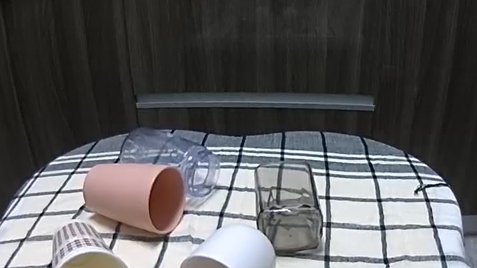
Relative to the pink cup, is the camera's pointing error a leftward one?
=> No.
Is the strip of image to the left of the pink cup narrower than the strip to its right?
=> Yes.
